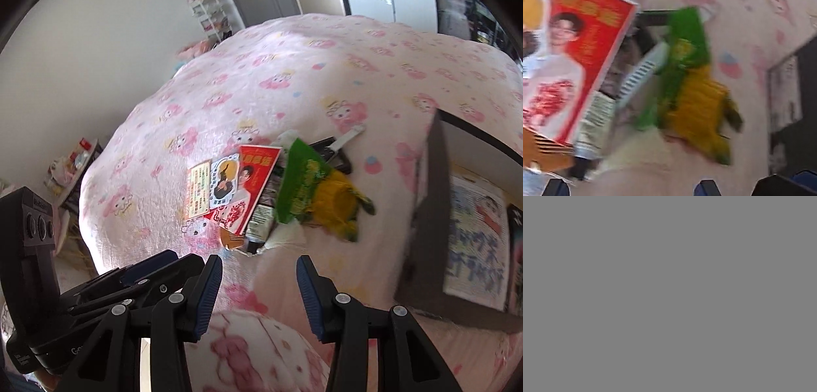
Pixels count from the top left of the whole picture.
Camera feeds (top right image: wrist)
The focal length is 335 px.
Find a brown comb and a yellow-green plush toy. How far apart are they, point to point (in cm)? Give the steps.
Brown comb: at (540, 151), depth ≈ 22.5 cm
Yellow-green plush toy: at (700, 113), depth ≈ 28.7 cm
Offset in the image plane ≈ 12.7 cm
Depth offset = 28.7 − 22.5 = 6.2 cm
Straight-line distance = √(offset in the image plane² + depth offset²) = √(12.7² + 6.2²) = 14.1 cm
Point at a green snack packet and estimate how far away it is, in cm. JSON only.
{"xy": [685, 54], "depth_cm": 28.9}
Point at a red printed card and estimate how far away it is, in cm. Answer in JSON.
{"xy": [577, 54], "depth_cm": 25.8}
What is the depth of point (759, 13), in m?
0.450
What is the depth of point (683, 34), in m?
0.296
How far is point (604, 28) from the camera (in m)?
0.272
